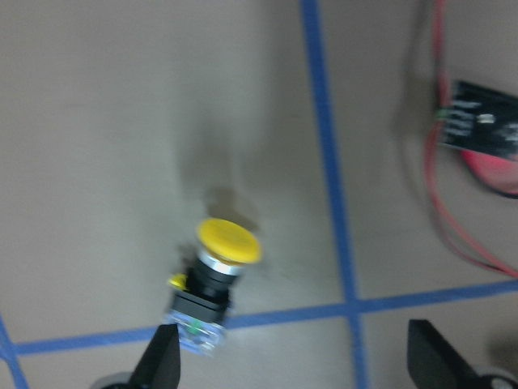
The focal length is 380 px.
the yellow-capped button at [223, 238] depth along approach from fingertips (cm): 7.7
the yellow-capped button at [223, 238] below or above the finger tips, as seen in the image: above
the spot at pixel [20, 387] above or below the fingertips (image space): below
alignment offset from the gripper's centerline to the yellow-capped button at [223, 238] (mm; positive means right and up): (-36, 22)
